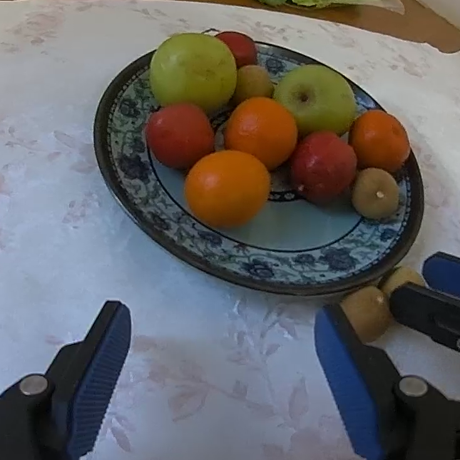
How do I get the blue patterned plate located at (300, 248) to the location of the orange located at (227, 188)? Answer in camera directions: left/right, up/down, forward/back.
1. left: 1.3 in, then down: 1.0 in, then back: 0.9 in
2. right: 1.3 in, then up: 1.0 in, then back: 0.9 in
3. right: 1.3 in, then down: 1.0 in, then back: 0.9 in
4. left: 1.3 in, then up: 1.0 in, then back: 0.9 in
4
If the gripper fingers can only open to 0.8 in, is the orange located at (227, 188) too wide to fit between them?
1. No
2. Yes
2
